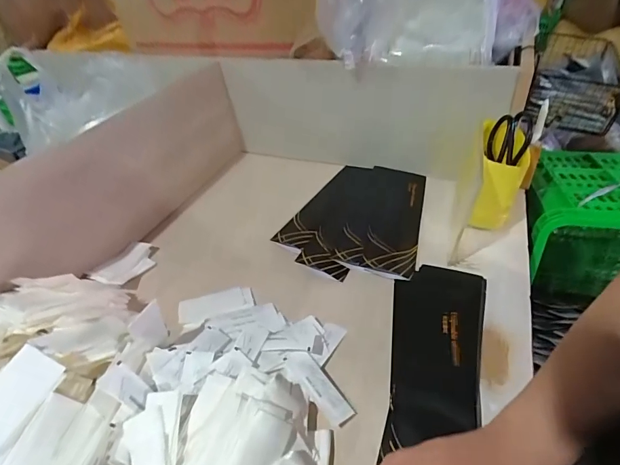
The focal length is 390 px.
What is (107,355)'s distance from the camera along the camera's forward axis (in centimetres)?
40.9

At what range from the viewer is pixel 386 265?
54.4 centimetres

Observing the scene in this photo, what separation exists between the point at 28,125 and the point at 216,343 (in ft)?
1.616

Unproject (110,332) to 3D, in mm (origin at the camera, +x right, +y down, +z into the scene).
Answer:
(-232, 116, 452)

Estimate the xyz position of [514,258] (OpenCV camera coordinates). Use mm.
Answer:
(294, 38, 559)

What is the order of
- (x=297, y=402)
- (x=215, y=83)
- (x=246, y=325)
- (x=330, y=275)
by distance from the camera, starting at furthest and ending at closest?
(x=215, y=83)
(x=330, y=275)
(x=246, y=325)
(x=297, y=402)

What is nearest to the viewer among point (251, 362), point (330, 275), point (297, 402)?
point (297, 402)

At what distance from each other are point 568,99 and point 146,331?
75.3 centimetres

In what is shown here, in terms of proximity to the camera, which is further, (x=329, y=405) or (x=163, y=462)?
(x=329, y=405)

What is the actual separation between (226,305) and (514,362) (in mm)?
357

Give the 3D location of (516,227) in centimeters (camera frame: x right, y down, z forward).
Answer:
(31.4, -0.8, 59.2)

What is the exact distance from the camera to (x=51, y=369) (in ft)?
1.192

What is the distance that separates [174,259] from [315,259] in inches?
8.91

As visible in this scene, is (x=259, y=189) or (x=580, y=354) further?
(x=259, y=189)

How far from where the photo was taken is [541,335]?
80.1cm

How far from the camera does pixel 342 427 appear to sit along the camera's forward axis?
397 millimetres

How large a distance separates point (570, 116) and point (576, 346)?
1.710ft

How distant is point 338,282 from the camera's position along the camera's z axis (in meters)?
0.549

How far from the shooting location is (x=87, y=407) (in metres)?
0.362

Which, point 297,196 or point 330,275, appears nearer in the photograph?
point 330,275

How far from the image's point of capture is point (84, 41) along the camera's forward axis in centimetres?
132.0

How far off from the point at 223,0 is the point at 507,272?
26.31 inches

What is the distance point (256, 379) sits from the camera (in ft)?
1.258
